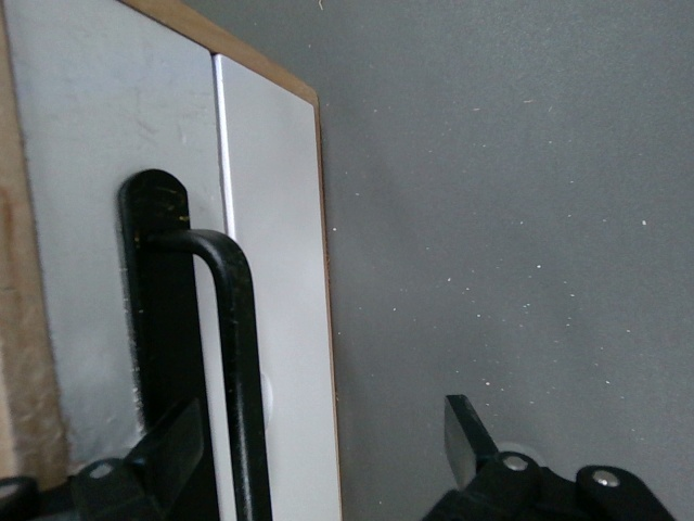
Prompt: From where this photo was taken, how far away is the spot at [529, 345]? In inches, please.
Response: 10.4 inches.

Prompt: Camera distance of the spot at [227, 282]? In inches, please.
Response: 5.2 inches.

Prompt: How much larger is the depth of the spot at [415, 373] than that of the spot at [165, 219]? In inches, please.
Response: 5.7 inches.

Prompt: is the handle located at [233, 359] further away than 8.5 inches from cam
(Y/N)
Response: N.

